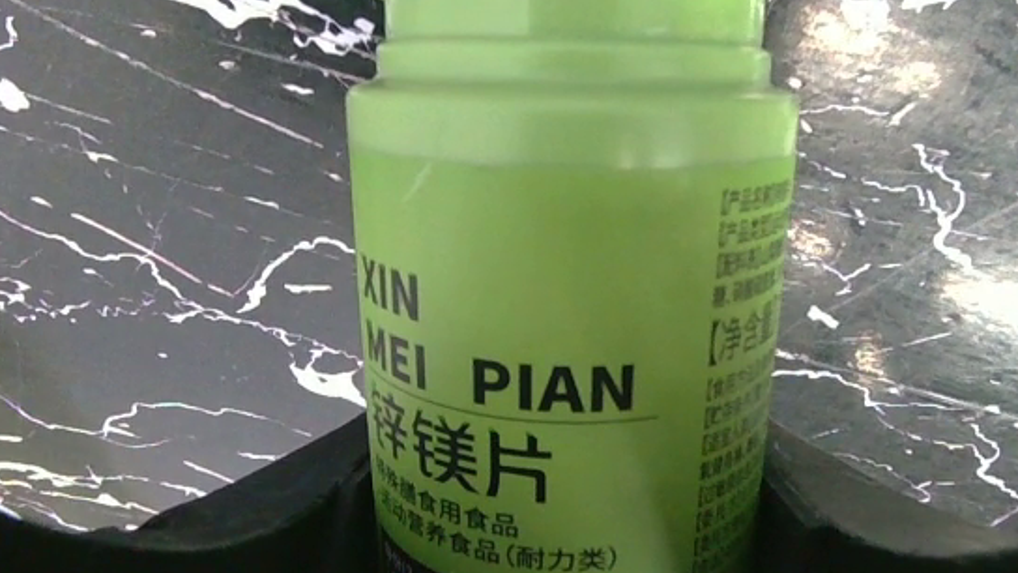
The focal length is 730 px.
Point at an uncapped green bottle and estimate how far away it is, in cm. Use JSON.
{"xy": [575, 296], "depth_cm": 6.5}
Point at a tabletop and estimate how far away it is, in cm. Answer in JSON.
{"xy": [145, 113], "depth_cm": 13.4}
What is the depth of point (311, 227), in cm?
15.1
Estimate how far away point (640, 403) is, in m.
0.07
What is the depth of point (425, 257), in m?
0.07
